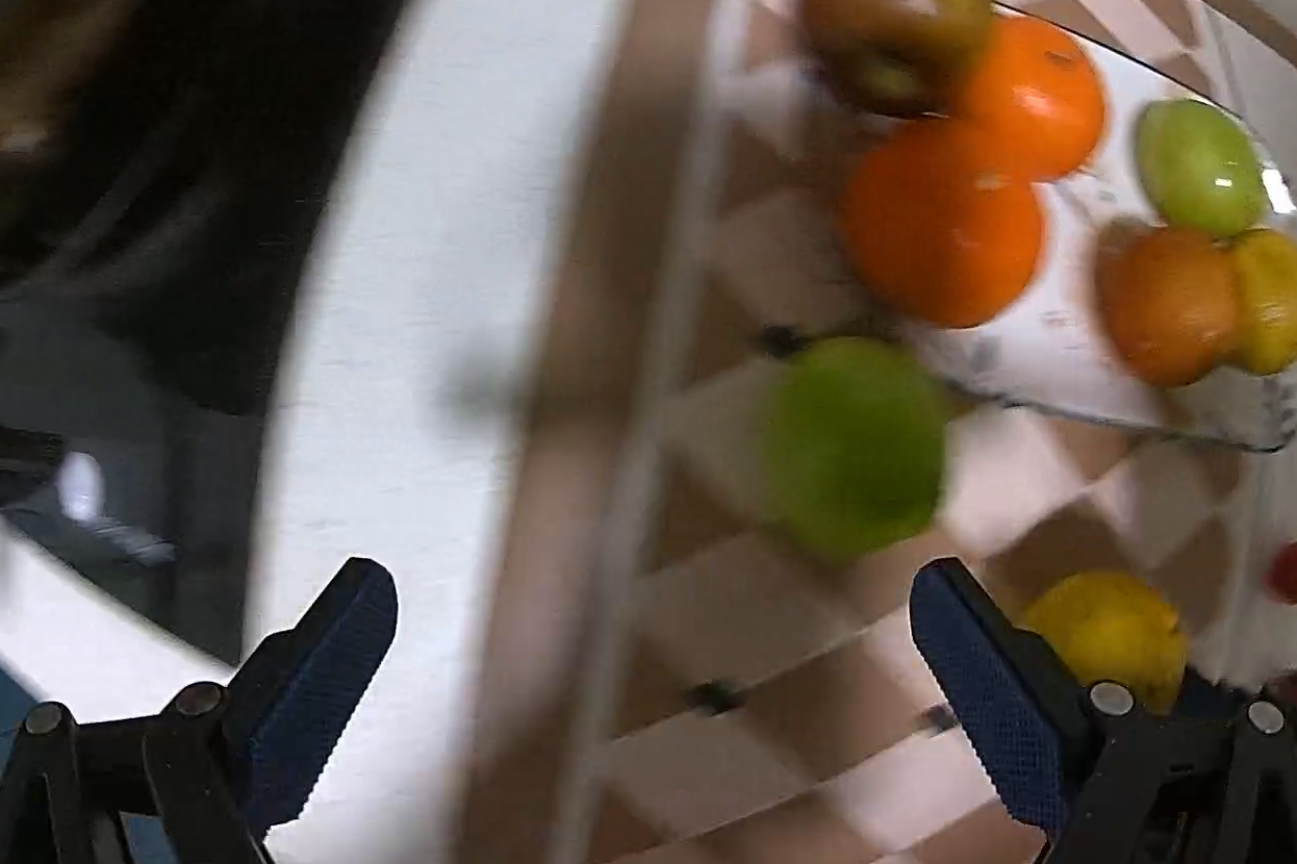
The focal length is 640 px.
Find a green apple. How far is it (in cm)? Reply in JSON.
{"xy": [856, 424], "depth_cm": 15.3}
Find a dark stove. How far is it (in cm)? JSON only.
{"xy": [99, 372], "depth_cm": 20.6}
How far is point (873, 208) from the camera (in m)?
0.159
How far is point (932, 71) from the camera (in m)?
0.146
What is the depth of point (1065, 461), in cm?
19.4
